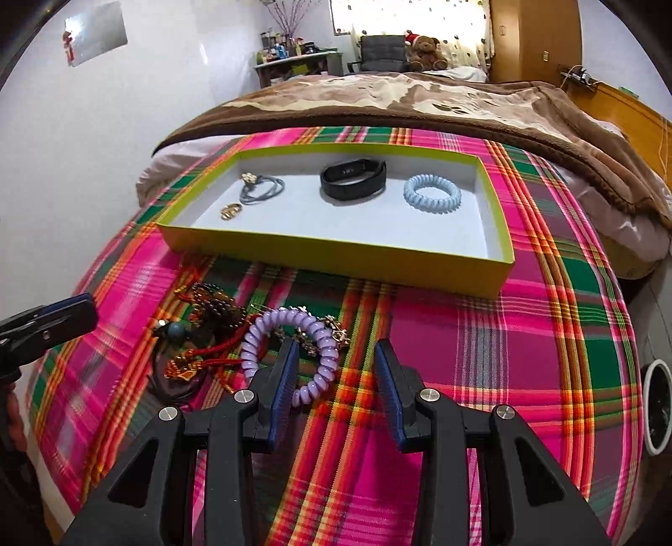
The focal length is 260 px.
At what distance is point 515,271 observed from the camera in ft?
0.497

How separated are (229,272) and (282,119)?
494 millimetres

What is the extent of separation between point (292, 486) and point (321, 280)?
12.4cm

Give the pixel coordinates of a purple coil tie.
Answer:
[327,352]

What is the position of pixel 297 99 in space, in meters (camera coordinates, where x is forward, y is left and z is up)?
(0.758, 0.132, 0.657)

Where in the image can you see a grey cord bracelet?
[263, 188]

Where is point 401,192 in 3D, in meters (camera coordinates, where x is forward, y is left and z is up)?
(0.222, -0.062, 0.082)

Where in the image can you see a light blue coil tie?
[433,195]

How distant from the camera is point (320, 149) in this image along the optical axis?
9.92 inches

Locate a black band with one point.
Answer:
(353, 180)

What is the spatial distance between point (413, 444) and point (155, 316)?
19.3cm

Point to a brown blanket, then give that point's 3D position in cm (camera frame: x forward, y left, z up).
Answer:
(420,104), at (69.4, -29.4, 60.3)

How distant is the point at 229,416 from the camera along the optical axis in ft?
0.216

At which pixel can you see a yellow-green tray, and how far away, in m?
(336, 255), 0.152 m

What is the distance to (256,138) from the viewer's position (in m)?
0.392

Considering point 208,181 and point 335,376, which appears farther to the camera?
point 208,181

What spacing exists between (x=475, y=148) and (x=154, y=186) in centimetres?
84.0

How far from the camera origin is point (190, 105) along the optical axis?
1.272 m

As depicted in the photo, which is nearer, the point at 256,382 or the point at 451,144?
the point at 256,382

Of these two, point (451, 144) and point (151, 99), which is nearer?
point (451, 144)

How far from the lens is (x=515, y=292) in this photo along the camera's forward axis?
142 mm

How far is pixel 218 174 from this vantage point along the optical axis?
0.258 metres

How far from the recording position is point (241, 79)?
1.623 m
